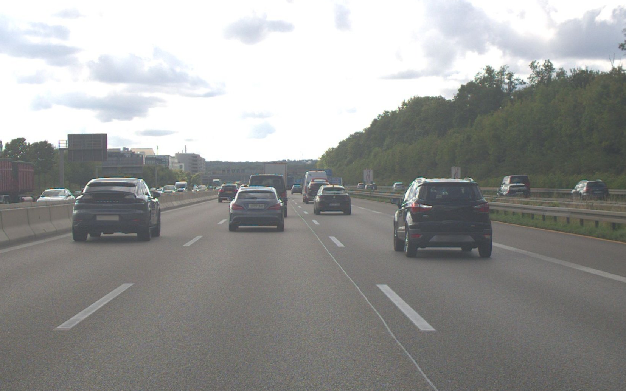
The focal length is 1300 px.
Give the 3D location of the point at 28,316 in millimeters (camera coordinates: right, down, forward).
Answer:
(-3230, 1358, 14642)

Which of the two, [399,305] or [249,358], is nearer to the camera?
[249,358]

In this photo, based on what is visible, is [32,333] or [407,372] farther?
[32,333]

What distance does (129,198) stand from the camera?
1238 inches

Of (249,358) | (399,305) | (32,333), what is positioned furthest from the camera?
(399,305)

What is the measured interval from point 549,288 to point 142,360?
892 cm

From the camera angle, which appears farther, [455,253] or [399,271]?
[455,253]

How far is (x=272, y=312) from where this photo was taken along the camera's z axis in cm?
1526

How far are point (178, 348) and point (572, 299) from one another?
698 cm

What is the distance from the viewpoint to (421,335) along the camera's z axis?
42.7ft

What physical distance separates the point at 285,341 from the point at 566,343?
2.67 m

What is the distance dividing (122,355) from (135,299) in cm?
532

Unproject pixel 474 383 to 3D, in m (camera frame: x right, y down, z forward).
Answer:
(1.25, 1.45, 10.03)

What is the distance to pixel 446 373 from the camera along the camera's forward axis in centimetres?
1044

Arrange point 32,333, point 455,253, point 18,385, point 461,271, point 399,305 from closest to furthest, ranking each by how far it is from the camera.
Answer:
point 18,385, point 32,333, point 399,305, point 461,271, point 455,253

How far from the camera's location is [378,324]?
13993 millimetres

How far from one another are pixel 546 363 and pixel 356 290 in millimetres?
7481

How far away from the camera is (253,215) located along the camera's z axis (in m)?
39.3

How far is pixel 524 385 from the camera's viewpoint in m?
9.86

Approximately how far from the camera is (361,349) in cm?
1188

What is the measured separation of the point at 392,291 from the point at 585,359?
23.7 ft

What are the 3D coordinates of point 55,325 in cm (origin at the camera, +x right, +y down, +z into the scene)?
(-274, 138, 1373)

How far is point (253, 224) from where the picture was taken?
130ft
